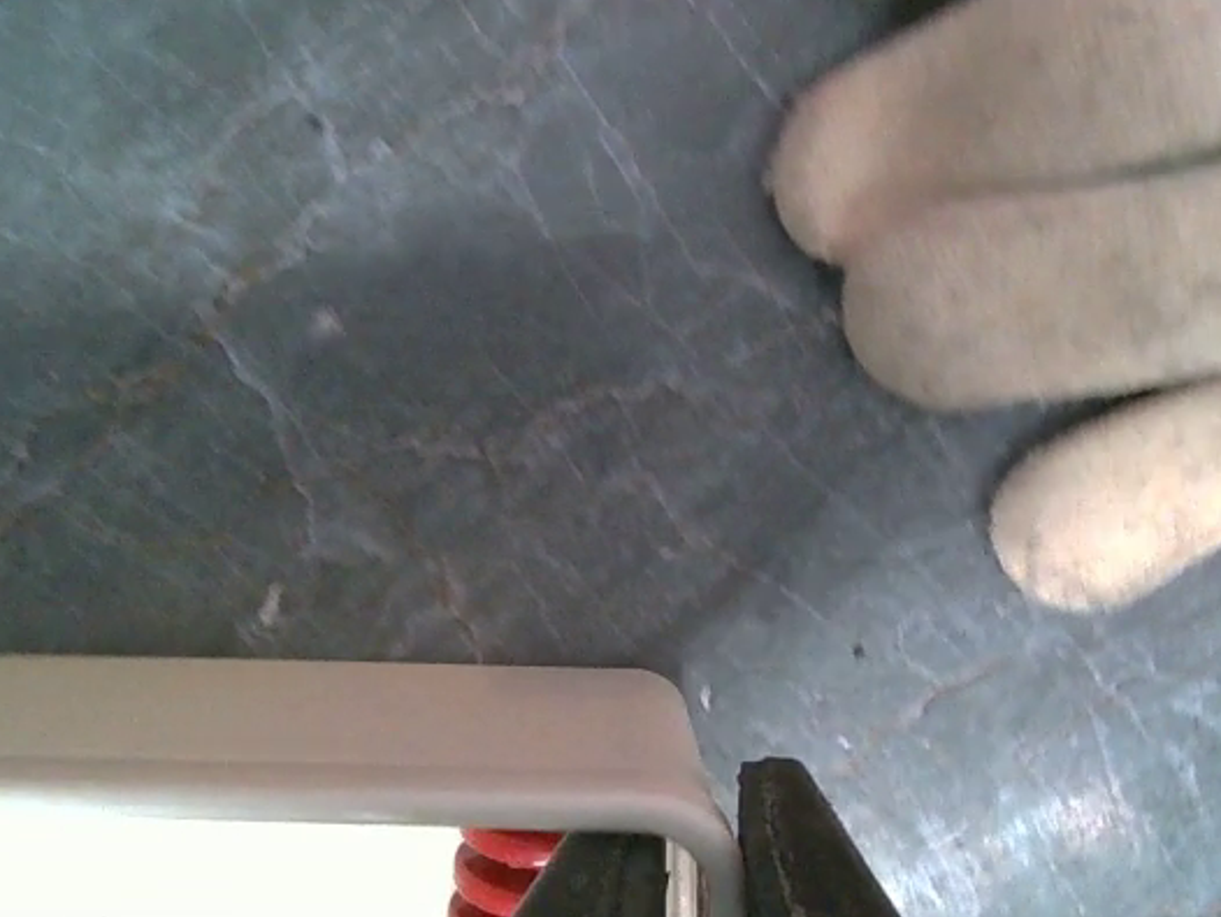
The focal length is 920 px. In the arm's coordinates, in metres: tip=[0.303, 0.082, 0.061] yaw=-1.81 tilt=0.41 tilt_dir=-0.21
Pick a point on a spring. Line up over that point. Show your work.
Spring: pixel (493, 878)
Where the gripper would land: (668, 830)
Gap right in the image ≈ -0.024 m
Gap up in the image ≈ -0.017 m
Image right, in the arm's axes = (cos(yaw), sin(yaw)) = (cos(-1.81), sin(-1.81)) = (-0.237, -0.972)
Image up, in the arm's axes = (-sin(yaw), cos(yaw)) = (0.972, -0.237)
Move = gap right × image right + gap up × image up = -0.024 × (-0.237, -0.972) + (-0.017) × (0.972, -0.237) = (-0.011, 0.027) m
New position = tip + move = (0.303, 0.082) + (-0.011, 0.027) = (0.292, 0.109) m
Length of the move = √((-0.011)² + 0.027²) = 0.029 m
Already lined up (within 0.02 m)? 0.029 ≥ 0.02, so no
